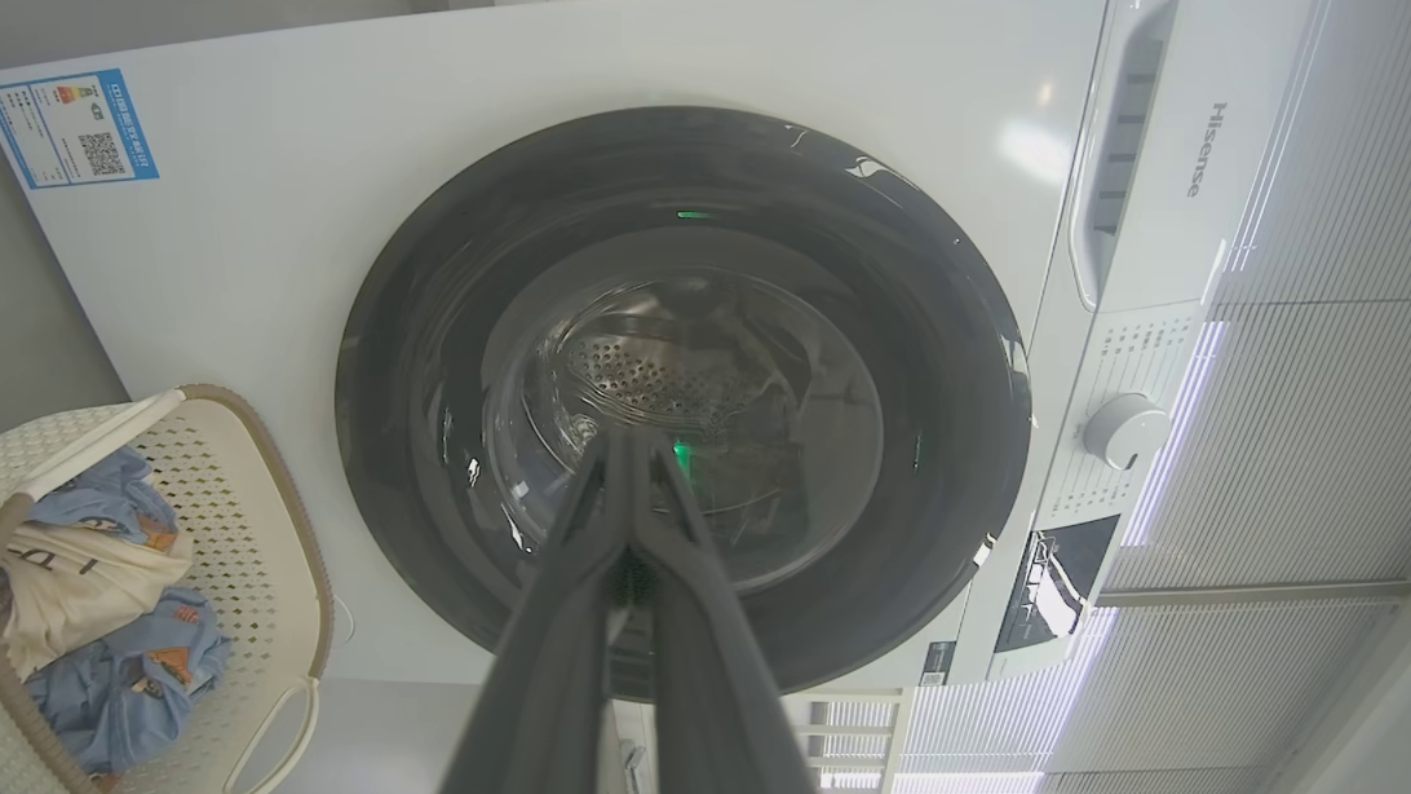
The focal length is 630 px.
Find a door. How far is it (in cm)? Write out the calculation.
Pixel: (401, 307)
Opposite edges: (342, 343), (1028, 437)
Size in the image = sqrt((1028 - 342)^2 + (437 - 343)^2) = 692 px
Physical size ≈ 46.3 cm
Distance = focal length * physical size / size in the image = 630 * 46.3 / 692 = 42.2 cm
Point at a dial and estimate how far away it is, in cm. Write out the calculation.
Pixel: (1118, 429)
Opposite edges: (1101, 459), (1153, 401)
Size in the image = sqrt((1153 - 1101)^2 + (459 - 401)^2) = 78 px
Physical size ≈ 5.4 cm
Distance = focal length * physical size / size in the image = 630 * 5.4 / 78 = 43.6 cm
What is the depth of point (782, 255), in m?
0.41
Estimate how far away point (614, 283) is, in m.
0.45
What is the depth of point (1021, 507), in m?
0.51
